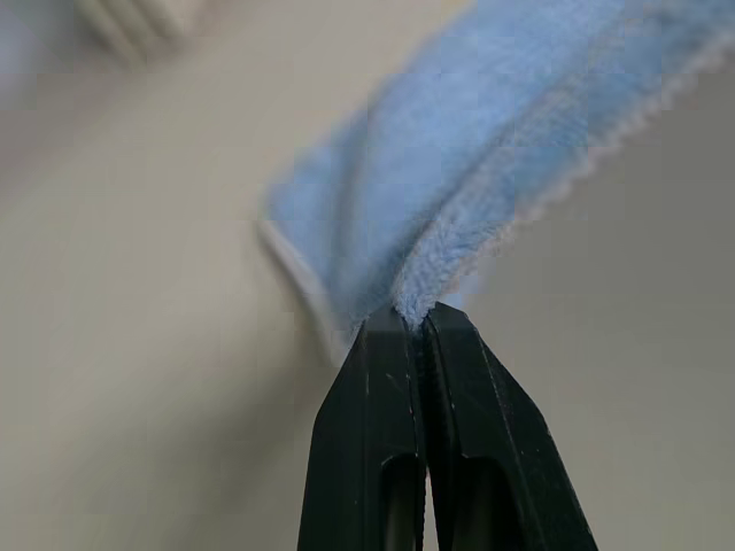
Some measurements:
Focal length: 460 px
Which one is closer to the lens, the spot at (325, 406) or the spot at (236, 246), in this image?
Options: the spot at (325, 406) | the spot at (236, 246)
the spot at (325, 406)

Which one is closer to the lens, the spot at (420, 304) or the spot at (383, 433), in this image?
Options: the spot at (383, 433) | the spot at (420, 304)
the spot at (383, 433)

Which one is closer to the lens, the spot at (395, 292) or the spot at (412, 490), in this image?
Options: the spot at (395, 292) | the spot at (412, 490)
the spot at (412, 490)

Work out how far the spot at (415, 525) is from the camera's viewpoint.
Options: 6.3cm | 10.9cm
6.3cm

